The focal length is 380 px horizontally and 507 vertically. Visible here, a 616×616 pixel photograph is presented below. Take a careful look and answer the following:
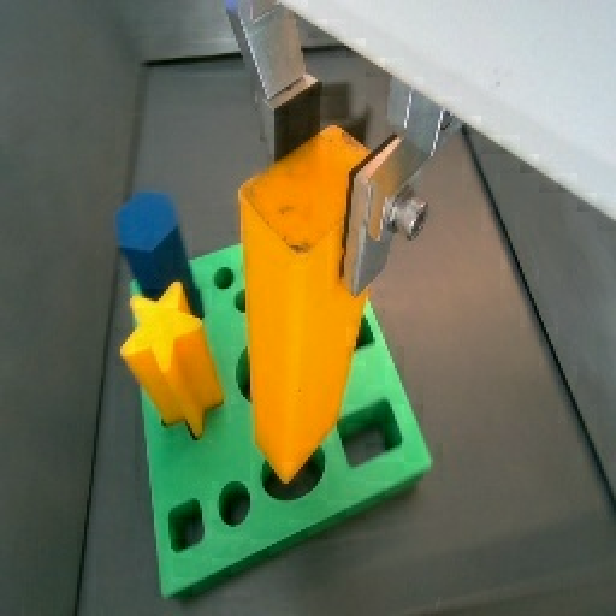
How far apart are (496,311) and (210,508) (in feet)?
1.165

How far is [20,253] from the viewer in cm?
36.9

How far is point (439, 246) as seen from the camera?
1.575ft

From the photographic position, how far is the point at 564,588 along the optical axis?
12.81 inches

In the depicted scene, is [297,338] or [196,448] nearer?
[297,338]

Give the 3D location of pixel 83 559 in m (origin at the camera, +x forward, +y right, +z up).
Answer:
(0.331, -0.193, -0.166)

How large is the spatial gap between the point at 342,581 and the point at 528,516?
18.1 centimetres

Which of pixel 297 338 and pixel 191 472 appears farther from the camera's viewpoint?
pixel 191 472

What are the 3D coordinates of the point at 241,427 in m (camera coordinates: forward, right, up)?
(0.331, -0.052, -0.077)

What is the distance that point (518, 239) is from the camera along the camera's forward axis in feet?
1.549

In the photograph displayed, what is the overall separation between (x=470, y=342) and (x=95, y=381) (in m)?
0.408

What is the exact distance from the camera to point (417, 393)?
1.310 ft

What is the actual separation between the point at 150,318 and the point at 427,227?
36.7 centimetres

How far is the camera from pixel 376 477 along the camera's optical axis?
316mm

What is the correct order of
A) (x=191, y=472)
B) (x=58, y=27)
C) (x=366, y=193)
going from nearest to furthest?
(x=366, y=193) < (x=191, y=472) < (x=58, y=27)

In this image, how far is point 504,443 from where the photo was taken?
0.378 m

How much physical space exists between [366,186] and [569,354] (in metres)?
0.405

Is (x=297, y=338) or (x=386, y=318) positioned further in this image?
(x=386, y=318)

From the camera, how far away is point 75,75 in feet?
1.631

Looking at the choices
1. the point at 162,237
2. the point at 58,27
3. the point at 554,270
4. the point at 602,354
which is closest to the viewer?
the point at 162,237

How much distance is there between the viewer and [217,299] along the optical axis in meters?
0.385

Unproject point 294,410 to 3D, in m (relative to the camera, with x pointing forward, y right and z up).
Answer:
(0.186, -0.003, -0.037)

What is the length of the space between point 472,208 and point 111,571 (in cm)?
51.8
